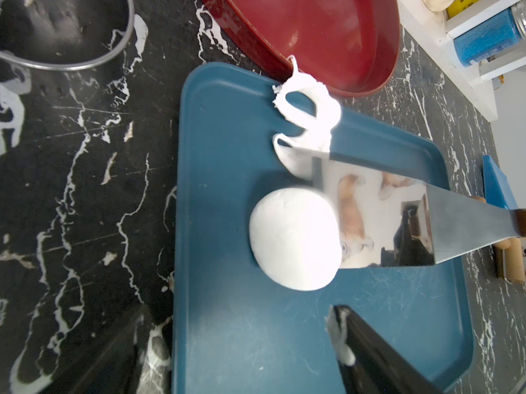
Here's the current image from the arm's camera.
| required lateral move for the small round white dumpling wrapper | Right. |
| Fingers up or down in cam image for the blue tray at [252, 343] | Down. |
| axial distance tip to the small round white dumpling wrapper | 56 mm. |
